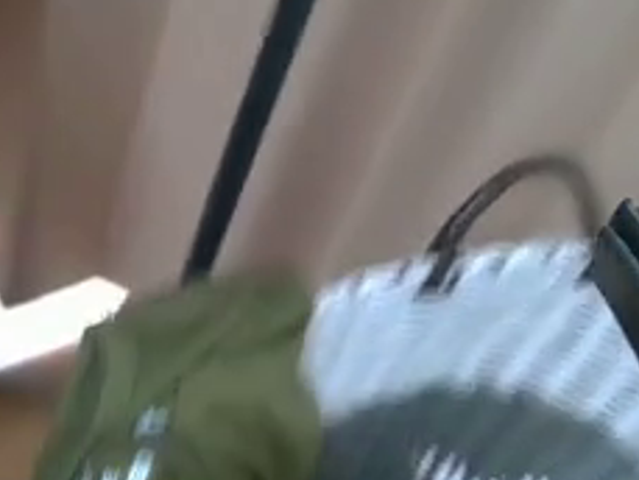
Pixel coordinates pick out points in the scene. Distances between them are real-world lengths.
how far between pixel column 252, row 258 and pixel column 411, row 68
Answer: 28.4 centimetres
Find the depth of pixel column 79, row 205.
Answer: 94.0 centimetres
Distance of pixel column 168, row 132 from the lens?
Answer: 87.3 centimetres
